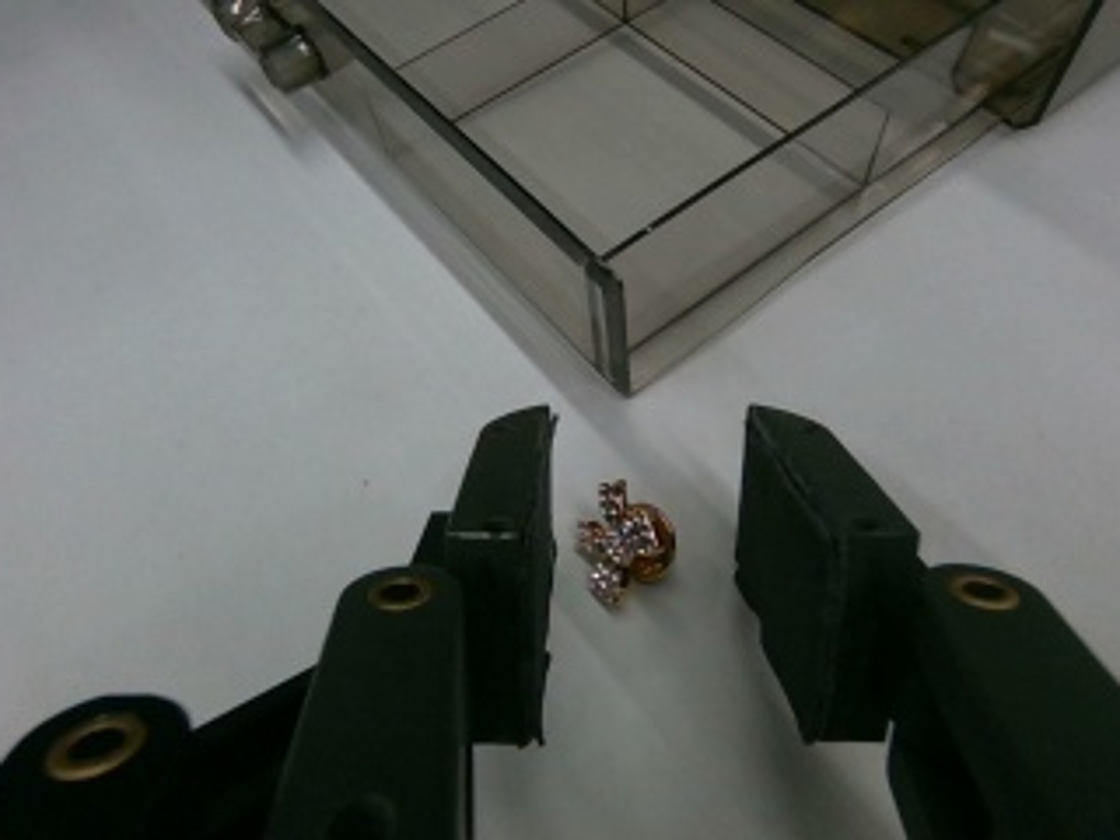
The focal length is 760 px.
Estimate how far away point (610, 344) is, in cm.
11.7
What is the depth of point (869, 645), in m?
0.07
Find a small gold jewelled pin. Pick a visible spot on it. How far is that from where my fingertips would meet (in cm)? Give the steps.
Where the fingertips would meet: at (643, 463), depth ≈ 11.2 cm
Small gold jewelled pin: at (624, 540), depth ≈ 10.7 cm
Ahead = object depth − fingertip depth = 10.7 − 11.2 = -0.5 cm
Right of the fingertips ≈ -0.3 cm
Down from the fingertips ≈ 1.1 cm
Distance = √(ahead² + right² + down²) = √((-0.5)² + (-0.3)² + 1.1²) = 1.2 cm
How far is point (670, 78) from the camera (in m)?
0.17
